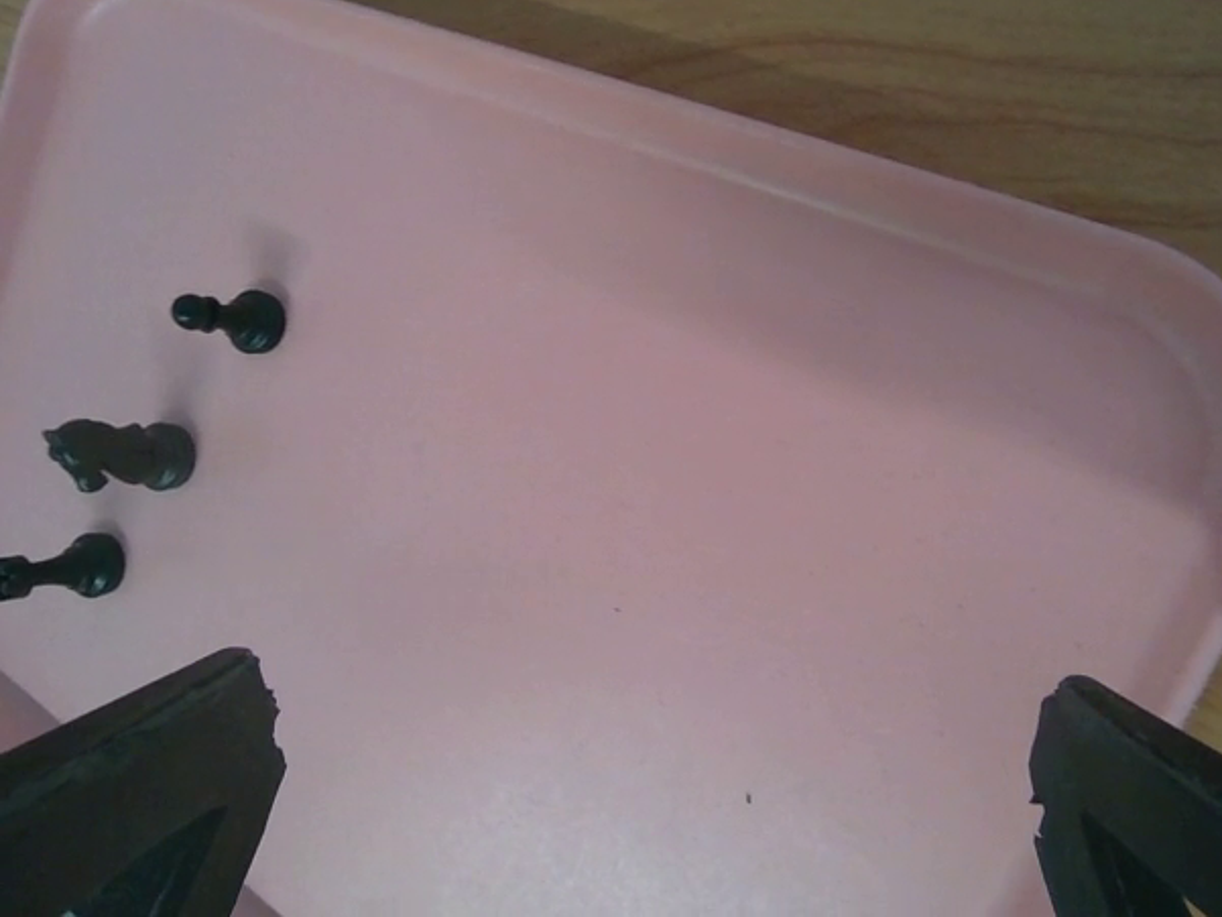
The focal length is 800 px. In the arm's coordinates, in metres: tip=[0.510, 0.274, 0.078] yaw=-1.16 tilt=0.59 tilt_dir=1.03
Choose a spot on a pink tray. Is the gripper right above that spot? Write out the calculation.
Pink tray: at (671, 505)
Where the gripper would land: (778, 613)
Gap right in the image ≈ -0.021 m
Gap up in the image ≈ 0.020 m
Image right, in the arm's axes = (cos(yaw), sin(yaw)) = (cos(-1.16), sin(-1.16)) = (0.399, -0.917)
Image up, in the arm's axes = (-sin(yaw), cos(yaw)) = (0.917, 0.399)
Move = gap right × image right + gap up × image up = -0.021 × (0.399, -0.917) + 0.020 × (0.917, 0.399) = (0.010, 0.027) m
Goal = tip + move = (0.510, 0.274) + (0.010, 0.027) = (0.520, 0.301) m
Length of the move = √(0.010² + 0.027²) = 0.029 m
Lined up (within 0.02 m)? 0.029 ≥ 0.02, so no
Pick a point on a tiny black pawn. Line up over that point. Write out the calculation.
Tiny black pawn: at (251, 318)
Where the gripper would land: (778, 613)
Gap right in the image ≈ -0.124 m
Gap up in the image ≈ 0.062 m
Image right, in the arm's axes = (cos(yaw), sin(yaw)) = (cos(-1.16), sin(-1.16)) = (0.399, -0.917)
Image up, in the arm's axes = (-sin(yaw), cos(yaw)) = (0.917, 0.399)
Move = gap right × image right + gap up × image up = -0.124 × (0.399, -0.917) + 0.062 × (0.917, 0.399) = (0.007, 0.138) m
Goal = tip + move = (0.510, 0.274) + (0.007, 0.138) = (0.517, 0.412) m
Length of the move = √(0.007² + 0.138²) = 0.138 m
Lined up to begin with (within 0.02 m)? 0.138 ≥ 0.02, so no
